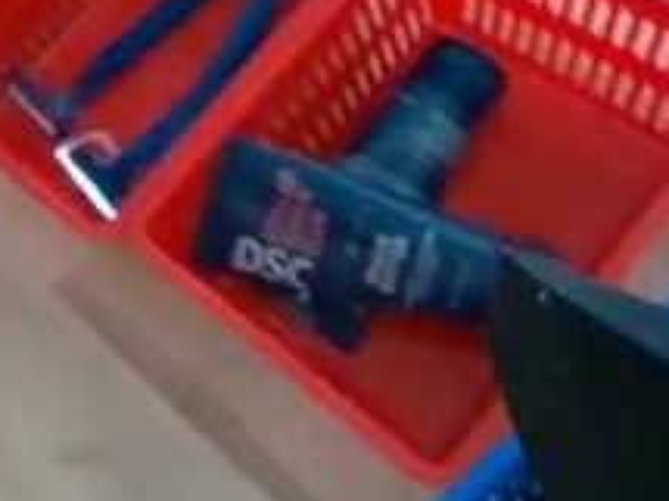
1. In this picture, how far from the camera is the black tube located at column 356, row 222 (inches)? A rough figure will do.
Roughly 12 inches from the viewpoint.
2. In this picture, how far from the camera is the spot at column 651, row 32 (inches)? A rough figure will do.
Roughly 12 inches from the viewpoint.
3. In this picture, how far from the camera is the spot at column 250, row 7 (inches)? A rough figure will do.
Roughly 14 inches from the viewpoint.
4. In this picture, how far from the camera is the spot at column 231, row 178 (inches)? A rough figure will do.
Roughly 12 inches from the viewpoint.
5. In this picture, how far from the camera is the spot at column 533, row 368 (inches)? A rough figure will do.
Roughly 5 inches from the viewpoint.
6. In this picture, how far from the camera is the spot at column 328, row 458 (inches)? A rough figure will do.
Roughly 13 inches from the viewpoint.
